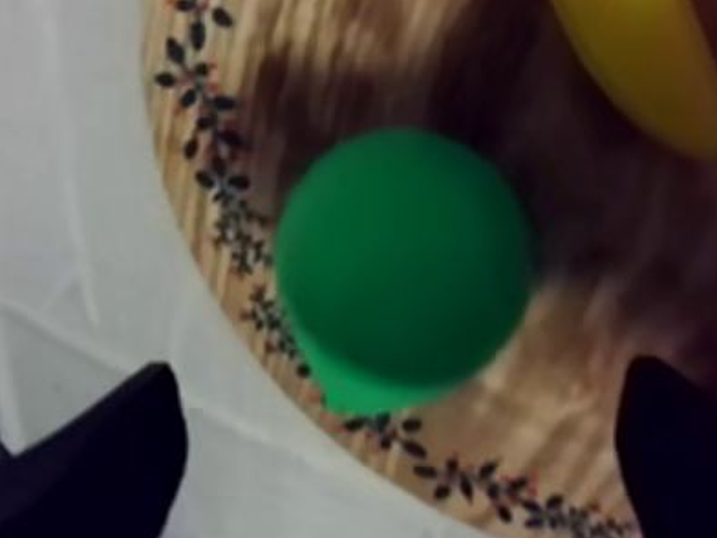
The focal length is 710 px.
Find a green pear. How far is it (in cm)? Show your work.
Pixel: (405, 266)
Endpoints: (345, 143), (459, 383)
Span in pixels = √((459 − 345)² + (383 − 143)²) = 266 px
True span ≈ 6.2 cm
Depth = focal length × true span ÷ span in pixels = 710 × 6.2 ÷ 266 = 16.5 cm
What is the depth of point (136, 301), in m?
0.263
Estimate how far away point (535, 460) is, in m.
0.219
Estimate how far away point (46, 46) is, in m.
0.233
